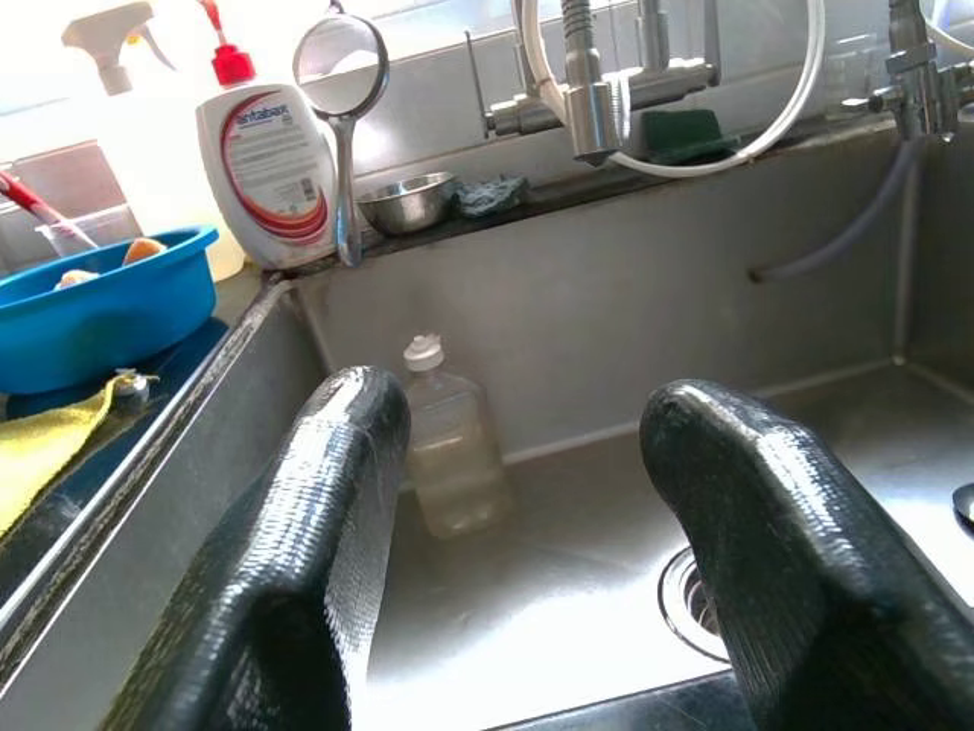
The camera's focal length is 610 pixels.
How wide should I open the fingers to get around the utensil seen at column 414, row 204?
Somewhere near 7.3 centimetres.
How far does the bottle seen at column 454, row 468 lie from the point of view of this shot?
It's about 50.5 centimetres away.
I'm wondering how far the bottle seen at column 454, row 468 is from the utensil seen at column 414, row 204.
Around 21.6 centimetres.
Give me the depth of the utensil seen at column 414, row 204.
I'd estimate 48.3 centimetres.
